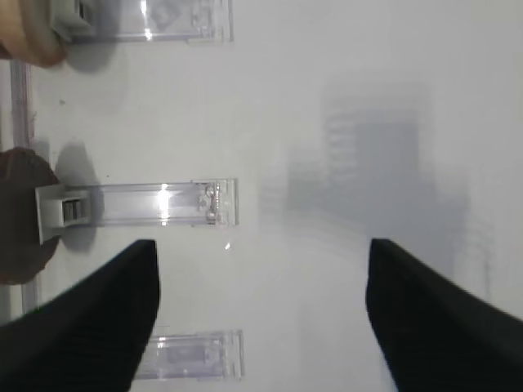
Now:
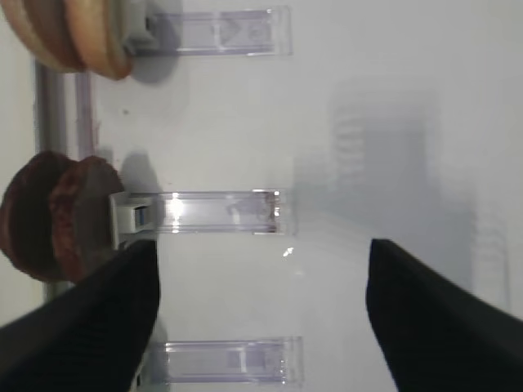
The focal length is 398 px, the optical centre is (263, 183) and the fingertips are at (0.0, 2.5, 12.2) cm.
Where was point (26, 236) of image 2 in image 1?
out of view
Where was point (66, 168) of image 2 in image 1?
out of view
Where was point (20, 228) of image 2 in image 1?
out of view
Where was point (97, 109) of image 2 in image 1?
[33, 100]
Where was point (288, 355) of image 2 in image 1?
[228, 349]
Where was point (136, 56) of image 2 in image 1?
[71, 43]
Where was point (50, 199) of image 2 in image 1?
out of view
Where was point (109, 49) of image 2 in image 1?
[28, 33]
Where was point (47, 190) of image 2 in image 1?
out of view
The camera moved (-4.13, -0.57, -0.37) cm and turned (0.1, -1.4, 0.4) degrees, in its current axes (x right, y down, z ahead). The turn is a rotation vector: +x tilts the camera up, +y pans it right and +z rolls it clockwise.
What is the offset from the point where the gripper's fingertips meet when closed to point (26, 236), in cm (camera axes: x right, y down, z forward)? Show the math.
In image 1: out of view, so can't triangulate
Depth ≈ 25.1 cm
Right of the camera ≈ -14.8 cm
Down from the camera ≈ 3.3 cm
Offset = (right, down, depth) - fingertips = (-14.8, 3.3, 25.1) - (0.0, 2.5, 12.2) = (-14.8, 0.8, 12.9) cm
Would the fingertips close on that exact spot? no
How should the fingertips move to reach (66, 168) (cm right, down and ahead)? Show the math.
In image 1: out of view, so can't triangulate
Depth ≈ 28.3 cm
Right of the camera = (x - centre x) × depth / focal length = (66 - 263) × 28.3 / 398 = -14.0 cm
Down from the camera = (y - centre y) × depth / focal length = (168 - 183) × 28.3 / 398 = -1.1 cm
Offset = (right, down, depth) - fingertips = (-14.0, -1.1, 28.3) - (0.0, 2.5, 12.2) = (-14.0, -3.6, 16.1) cm
Would the fingertips close on that exact spot? no
